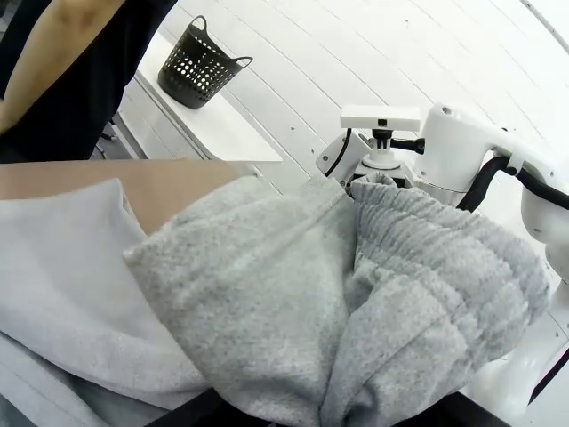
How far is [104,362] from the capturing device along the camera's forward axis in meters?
0.240

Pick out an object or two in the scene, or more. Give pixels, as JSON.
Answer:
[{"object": "bunched grey fabric", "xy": [356, 302]}]

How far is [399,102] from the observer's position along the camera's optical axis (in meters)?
1.560

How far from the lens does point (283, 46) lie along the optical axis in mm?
1644

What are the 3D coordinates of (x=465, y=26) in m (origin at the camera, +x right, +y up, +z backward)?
(1.035, 1.091, -1.387)

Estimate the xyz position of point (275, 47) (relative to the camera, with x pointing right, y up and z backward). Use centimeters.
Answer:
(-4.8, 96.9, -165.4)

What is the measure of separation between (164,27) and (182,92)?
1.388m

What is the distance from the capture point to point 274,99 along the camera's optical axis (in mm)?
1703

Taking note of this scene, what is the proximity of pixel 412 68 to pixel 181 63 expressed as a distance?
1255 millimetres

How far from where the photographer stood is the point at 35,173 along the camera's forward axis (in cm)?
32.5

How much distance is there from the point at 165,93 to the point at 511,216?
1.749 meters

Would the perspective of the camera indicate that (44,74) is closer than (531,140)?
Yes

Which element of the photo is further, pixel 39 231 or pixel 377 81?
pixel 377 81

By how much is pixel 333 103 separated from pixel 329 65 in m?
0.222

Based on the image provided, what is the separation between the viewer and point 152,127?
1.816 meters

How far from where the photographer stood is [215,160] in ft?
2.743

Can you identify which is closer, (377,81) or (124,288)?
(124,288)

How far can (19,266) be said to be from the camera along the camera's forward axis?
24.0 centimetres
